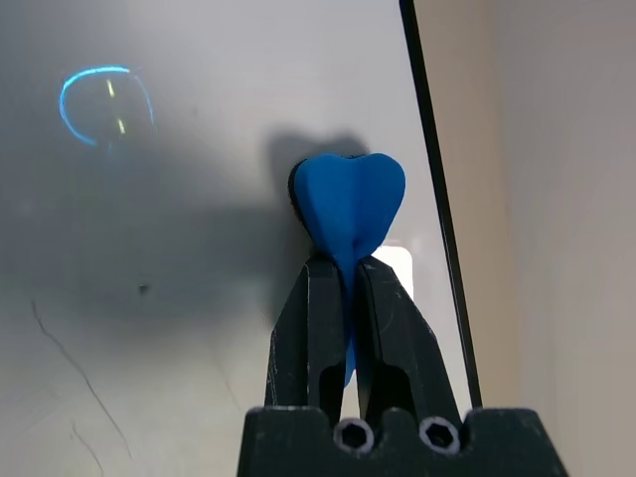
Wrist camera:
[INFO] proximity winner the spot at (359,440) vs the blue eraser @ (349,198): the spot at (359,440)
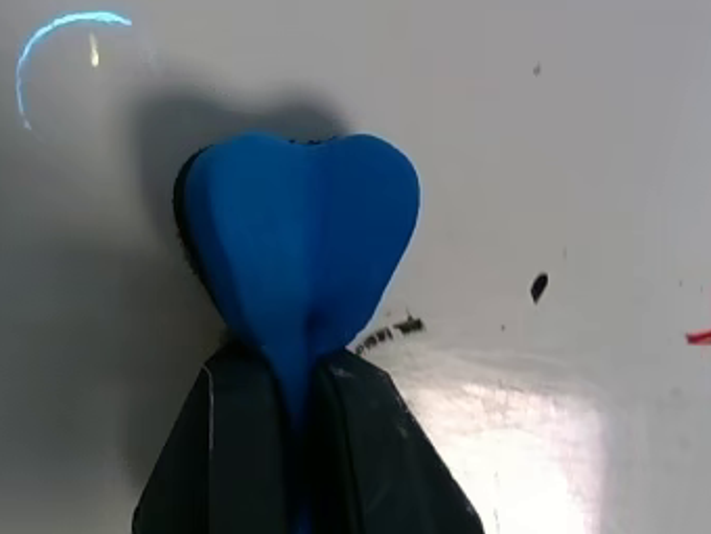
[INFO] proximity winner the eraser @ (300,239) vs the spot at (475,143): the eraser @ (300,239)
